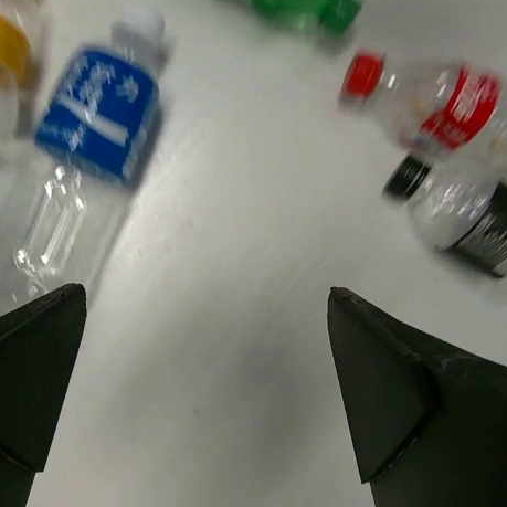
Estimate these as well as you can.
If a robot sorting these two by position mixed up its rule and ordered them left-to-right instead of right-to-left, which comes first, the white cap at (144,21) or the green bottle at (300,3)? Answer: The white cap
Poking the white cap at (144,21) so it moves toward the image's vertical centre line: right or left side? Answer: Left
